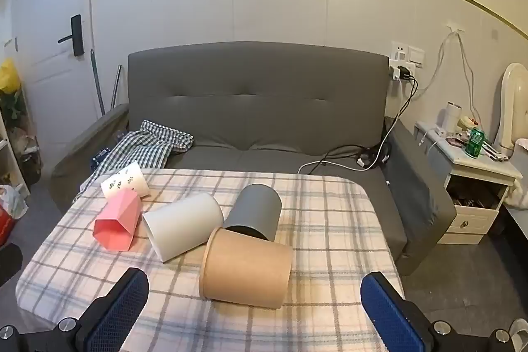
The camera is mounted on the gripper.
the brown paper cup broader than 210 millimetres
(Y/N)
N
how far between the brown paper cup at column 243, row 269 and the checked cloth at column 317, row 350
Tell me briefly.
About 123 millimetres.
